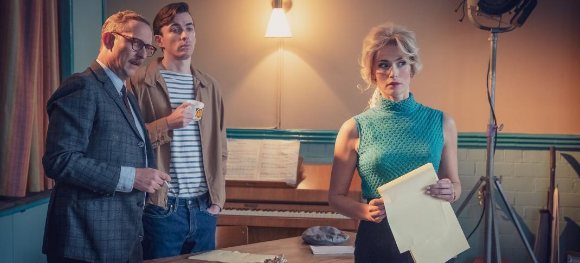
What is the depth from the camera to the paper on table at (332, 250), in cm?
224.8
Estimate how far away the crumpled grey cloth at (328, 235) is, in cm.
235.5
